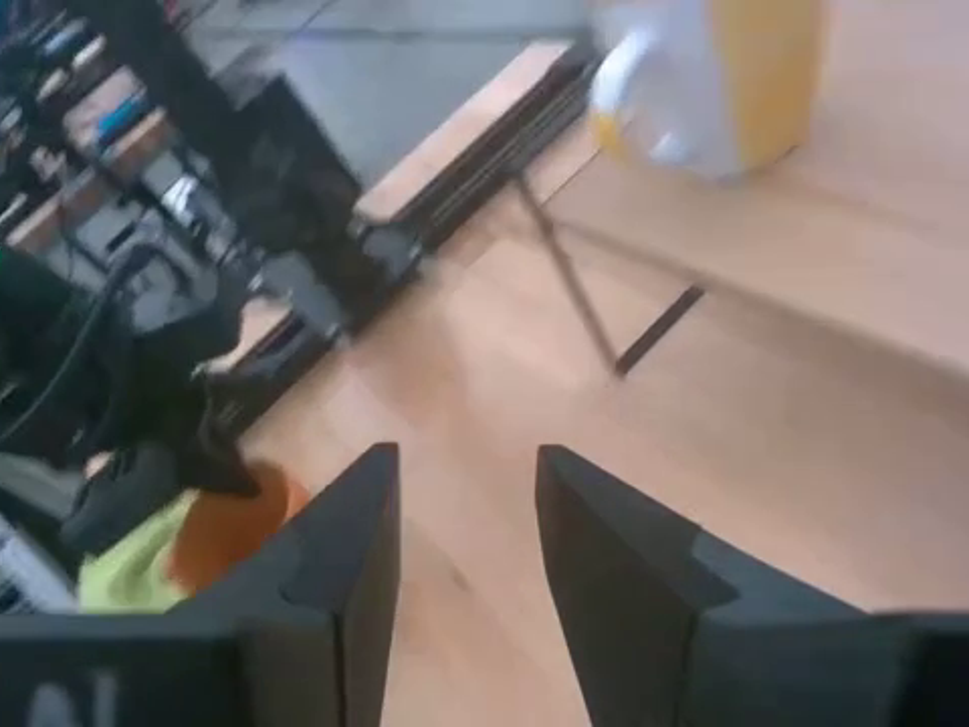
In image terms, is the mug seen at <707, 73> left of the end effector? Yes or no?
no
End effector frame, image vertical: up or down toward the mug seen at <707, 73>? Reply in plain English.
In my own camera frame, to point at the mug seen at <707, 73> I have to go up.
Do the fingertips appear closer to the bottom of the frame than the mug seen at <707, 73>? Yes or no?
Yes.
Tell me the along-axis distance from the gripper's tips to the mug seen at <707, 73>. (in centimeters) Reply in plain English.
Measured along the approach axis, the fingertips are short of the mug seen at <707, 73> by 18.5 centimeters.
